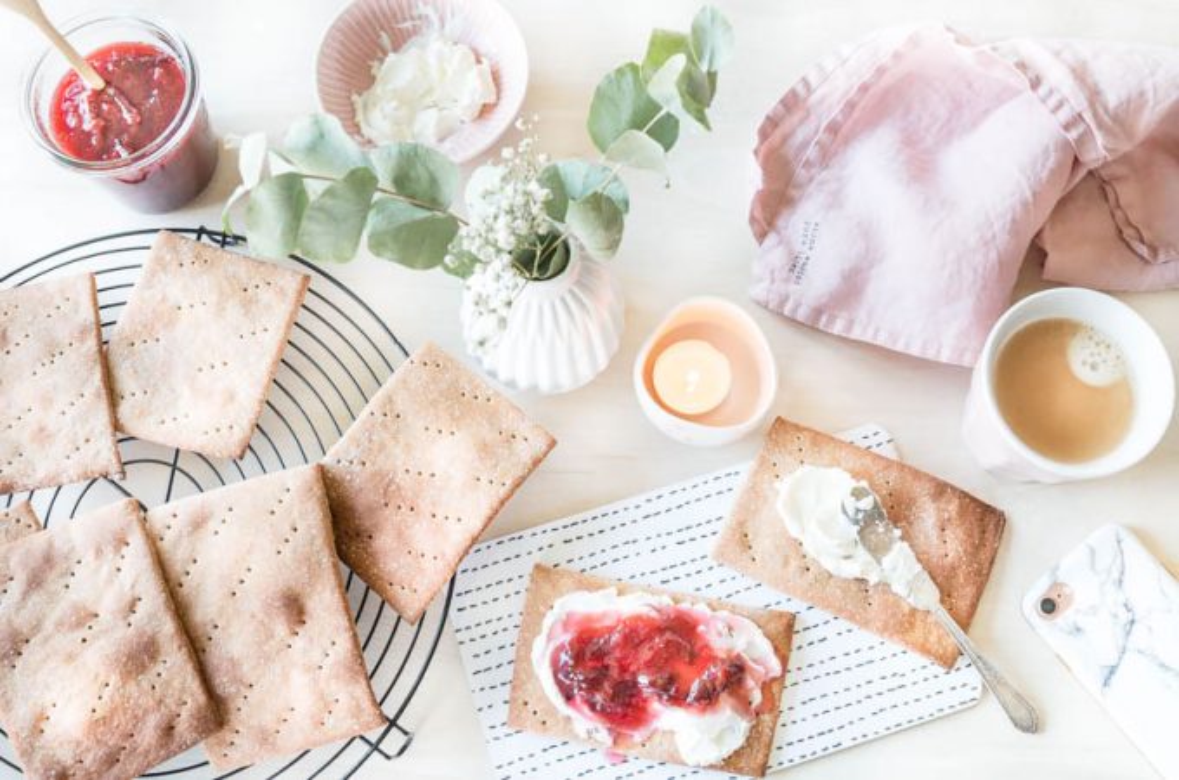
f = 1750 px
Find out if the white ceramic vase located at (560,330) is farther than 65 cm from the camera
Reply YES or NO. YES
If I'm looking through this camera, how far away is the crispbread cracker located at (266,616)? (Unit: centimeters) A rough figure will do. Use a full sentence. The z-distance from the camera to the crispbread cracker located at (266,616) is 82 cm.
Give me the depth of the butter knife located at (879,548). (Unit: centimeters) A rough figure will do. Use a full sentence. The distance between the lens and the butter knife located at (879,548) is 85 cm.
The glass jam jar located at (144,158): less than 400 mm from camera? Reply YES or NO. NO
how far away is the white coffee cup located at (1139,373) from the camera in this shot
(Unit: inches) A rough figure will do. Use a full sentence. The distance from the camera to the white coffee cup located at (1139,373) is 33 in.
